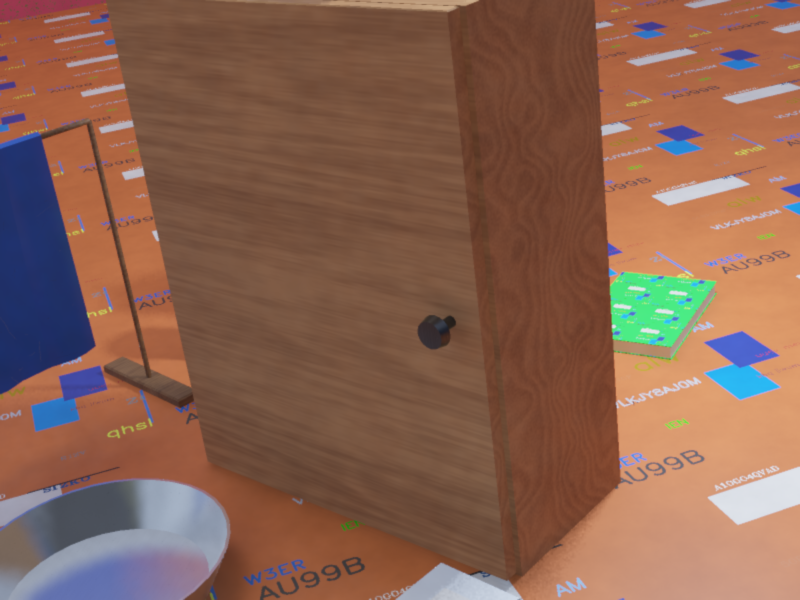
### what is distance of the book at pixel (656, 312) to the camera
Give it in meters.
1.45

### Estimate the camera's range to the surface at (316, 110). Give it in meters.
0.97

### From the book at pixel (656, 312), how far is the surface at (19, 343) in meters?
0.73

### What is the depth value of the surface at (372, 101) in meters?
0.93

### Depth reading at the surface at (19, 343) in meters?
1.33

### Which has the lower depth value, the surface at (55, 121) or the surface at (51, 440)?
surface at (51, 440)

